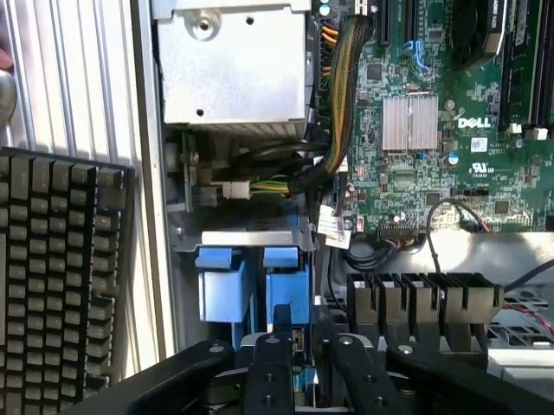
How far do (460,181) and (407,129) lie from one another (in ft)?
0.22

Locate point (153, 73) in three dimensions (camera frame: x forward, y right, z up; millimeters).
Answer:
(146, -53, 60)

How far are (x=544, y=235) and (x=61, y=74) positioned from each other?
1.548 ft

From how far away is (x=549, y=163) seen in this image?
11.12 inches

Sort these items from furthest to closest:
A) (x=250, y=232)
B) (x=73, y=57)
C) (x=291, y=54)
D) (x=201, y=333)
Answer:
(x=73, y=57)
(x=201, y=333)
(x=250, y=232)
(x=291, y=54)

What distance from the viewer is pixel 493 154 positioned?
28.4 cm

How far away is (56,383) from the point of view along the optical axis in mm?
338

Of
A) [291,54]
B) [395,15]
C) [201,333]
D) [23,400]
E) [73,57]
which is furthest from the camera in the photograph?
[23,400]

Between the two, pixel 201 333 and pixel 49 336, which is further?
pixel 49 336

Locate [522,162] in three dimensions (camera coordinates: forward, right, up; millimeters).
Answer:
(284, 207, 42)

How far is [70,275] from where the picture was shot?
31.1 centimetres

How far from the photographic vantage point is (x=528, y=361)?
227mm

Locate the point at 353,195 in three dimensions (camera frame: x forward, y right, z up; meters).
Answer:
(0.297, 0.067, 0.014)

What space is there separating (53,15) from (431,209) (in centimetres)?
38.2

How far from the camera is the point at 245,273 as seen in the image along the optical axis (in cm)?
17.9

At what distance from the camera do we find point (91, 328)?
12.48 inches

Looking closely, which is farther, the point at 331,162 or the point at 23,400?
the point at 23,400

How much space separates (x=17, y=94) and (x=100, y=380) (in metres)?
0.29

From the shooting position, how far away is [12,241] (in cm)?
31.7

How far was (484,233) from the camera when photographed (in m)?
0.31

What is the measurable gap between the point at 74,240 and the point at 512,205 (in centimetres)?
38.8

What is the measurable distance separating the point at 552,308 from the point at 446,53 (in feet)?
0.72

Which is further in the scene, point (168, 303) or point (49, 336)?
point (49, 336)
